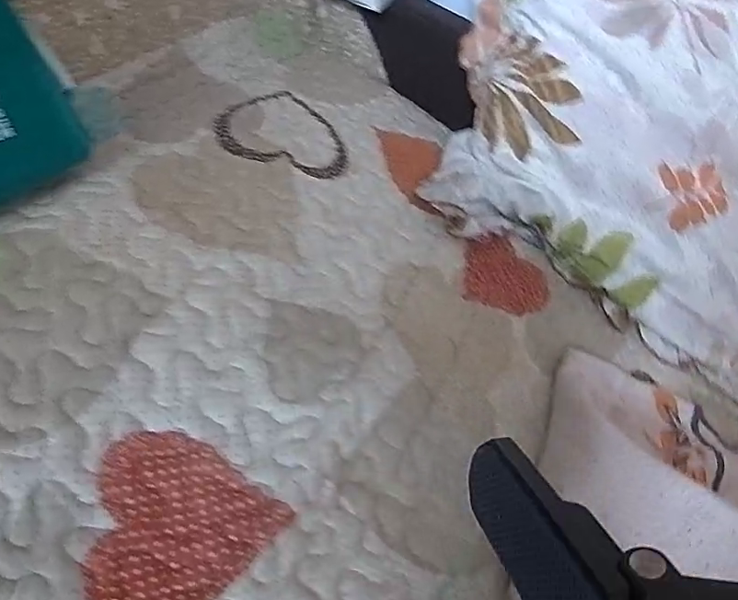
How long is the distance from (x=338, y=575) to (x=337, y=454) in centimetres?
6.1

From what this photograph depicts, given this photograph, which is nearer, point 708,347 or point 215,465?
point 215,465

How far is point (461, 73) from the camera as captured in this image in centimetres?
56.0

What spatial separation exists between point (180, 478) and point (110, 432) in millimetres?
36

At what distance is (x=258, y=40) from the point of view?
19.74 inches

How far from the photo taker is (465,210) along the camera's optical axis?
1.436ft

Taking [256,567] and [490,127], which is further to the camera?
[490,127]

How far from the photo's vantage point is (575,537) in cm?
8.4

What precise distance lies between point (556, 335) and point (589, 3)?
292 millimetres

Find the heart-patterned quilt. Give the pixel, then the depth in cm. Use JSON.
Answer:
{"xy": [241, 305], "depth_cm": 30.1}

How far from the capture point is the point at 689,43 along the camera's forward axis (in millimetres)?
408

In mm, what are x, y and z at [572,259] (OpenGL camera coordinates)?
(178, 33, -468)

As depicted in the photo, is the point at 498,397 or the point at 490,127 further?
the point at 490,127

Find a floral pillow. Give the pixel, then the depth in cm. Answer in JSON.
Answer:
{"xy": [664, 93], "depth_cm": 42.8}

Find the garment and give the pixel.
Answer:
(692,544)

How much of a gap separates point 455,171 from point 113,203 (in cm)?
28.0

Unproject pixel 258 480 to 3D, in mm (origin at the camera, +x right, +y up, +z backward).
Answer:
(-47, -81, -241)

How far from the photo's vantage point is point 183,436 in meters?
0.24

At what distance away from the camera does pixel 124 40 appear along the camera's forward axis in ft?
1.23

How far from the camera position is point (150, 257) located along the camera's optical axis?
0.29 m
